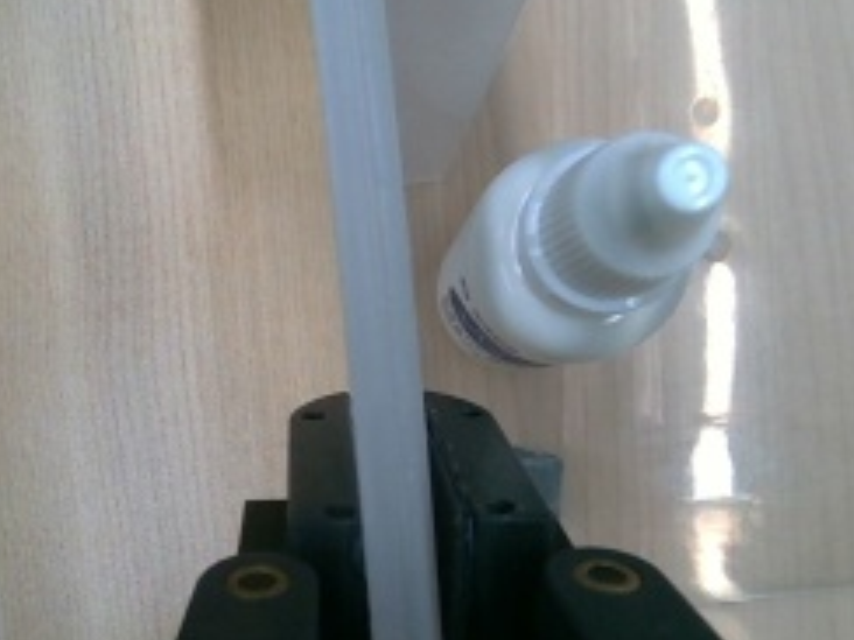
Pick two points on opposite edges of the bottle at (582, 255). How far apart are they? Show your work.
Real size ≈ 2.9 cm
Edges: (582, 141), (582, 358)
Size in pixels = 358 − 141 = 217 px
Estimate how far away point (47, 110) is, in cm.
15.8
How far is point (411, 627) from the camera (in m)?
0.063
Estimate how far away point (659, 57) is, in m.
0.152
